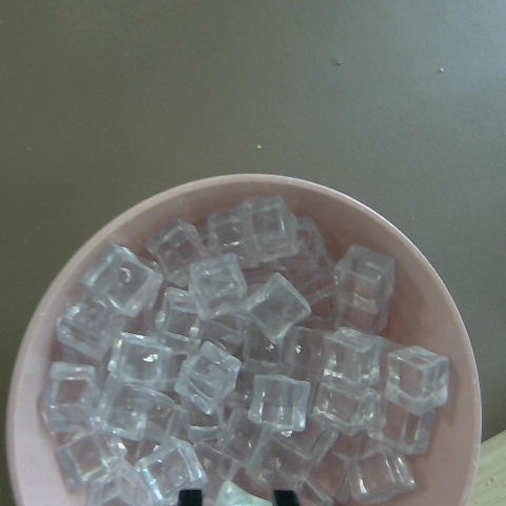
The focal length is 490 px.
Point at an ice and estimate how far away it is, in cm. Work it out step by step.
Location: (176, 247)
Opposite edges: (160, 266), (200, 240)
Size in pixels = sqrt((200 - 160)**2 + (266 - 240)**2) = 48 px
True size ~ 2.3 cm
Depth = focal length * true size / size in pixels = 490 * 2.3 / 48 = 23.5 cm
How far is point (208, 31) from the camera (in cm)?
30.5
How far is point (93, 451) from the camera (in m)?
0.22
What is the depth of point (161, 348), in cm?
23.1
